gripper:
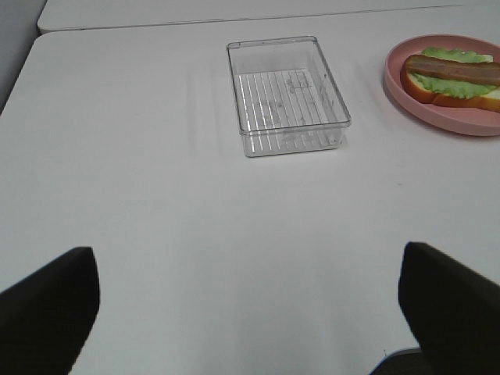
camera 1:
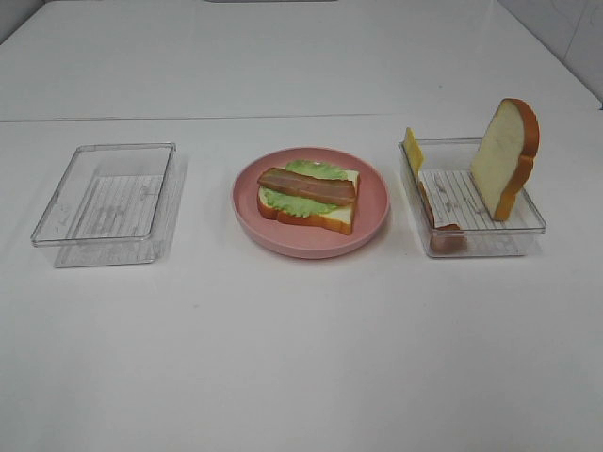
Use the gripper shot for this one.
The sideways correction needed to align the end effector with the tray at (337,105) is 12.0 cm to the right.
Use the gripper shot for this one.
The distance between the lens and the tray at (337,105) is 49.4 cm.
